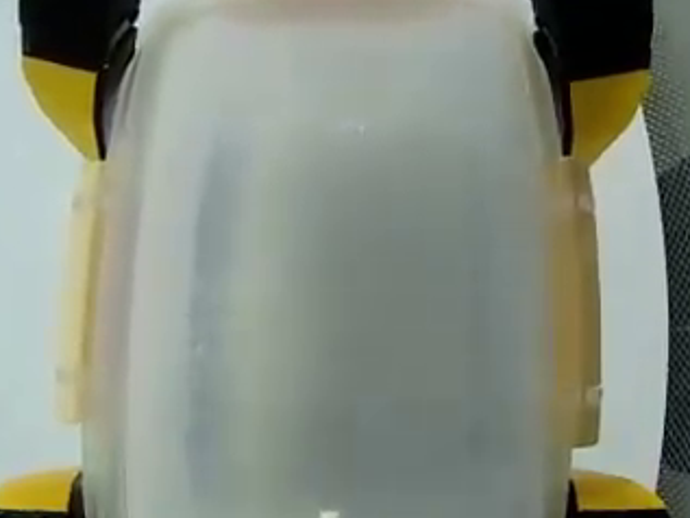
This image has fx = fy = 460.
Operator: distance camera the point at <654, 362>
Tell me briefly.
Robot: The z-distance from the camera to the point at <654, 362> is 14.6 cm.
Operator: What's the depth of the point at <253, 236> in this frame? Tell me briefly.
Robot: Measured from the camera, the point at <253, 236> is 13.4 cm away.
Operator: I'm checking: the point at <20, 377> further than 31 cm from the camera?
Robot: no
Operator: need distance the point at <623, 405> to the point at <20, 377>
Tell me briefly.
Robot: The distance from the point at <623, 405> to the point at <20, 377> is 24.9 cm.
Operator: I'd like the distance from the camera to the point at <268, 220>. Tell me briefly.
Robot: From the viewpoint of this photo, the point at <268, 220> is 13.5 cm away.
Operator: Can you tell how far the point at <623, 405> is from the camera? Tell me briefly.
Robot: The z-distance from the camera to the point at <623, 405> is 14.4 cm.
